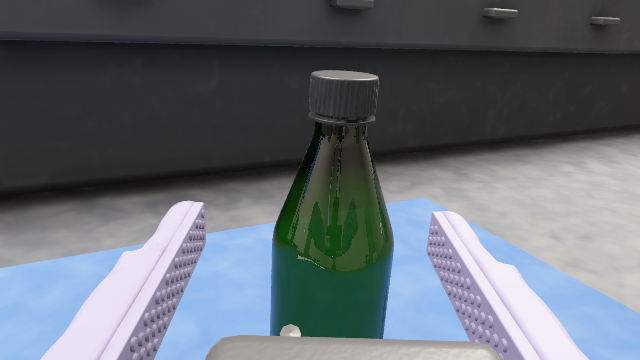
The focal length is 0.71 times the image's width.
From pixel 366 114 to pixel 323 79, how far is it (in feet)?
0.077

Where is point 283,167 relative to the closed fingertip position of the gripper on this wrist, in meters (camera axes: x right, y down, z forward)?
(-0.061, -0.038, 0.604)

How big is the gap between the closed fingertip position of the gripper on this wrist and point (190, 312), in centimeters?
24.0

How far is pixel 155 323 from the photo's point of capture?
4.41 inches

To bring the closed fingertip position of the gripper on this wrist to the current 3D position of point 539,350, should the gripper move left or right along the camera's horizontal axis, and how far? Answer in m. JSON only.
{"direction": "right", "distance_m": 0.047}

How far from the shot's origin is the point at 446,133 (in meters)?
0.905

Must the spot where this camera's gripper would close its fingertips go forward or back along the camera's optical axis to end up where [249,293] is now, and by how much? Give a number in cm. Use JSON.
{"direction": "forward", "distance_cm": 22.7}

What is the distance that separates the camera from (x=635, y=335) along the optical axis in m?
0.369

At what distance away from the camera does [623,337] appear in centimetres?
36.6

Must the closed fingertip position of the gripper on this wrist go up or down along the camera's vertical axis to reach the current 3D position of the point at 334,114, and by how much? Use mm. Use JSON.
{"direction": "up", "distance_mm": 45}

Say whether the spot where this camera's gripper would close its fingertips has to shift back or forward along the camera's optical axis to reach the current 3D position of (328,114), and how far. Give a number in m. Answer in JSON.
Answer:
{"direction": "forward", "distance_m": 0.026}

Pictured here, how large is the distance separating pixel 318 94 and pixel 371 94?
0.073 ft

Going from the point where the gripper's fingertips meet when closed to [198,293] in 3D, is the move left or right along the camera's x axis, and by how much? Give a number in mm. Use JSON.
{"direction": "left", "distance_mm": 102}

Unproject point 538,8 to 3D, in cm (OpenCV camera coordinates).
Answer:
(40.0, -31.4, 84.4)

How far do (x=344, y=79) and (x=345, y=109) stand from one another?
12 millimetres

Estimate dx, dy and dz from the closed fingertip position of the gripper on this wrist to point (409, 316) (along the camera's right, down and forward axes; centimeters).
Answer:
(7.4, 9.4, 20.9)

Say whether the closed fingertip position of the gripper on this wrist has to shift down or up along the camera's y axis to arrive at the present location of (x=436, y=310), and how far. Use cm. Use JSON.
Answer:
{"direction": "down", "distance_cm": 9.2}

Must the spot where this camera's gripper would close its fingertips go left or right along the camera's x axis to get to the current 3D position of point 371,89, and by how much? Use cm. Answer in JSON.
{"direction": "right", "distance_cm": 2.2}

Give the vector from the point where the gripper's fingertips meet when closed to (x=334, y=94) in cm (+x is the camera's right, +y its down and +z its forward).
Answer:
(0.7, -5.2, 2.2)

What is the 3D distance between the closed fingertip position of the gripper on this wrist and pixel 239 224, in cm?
40.3
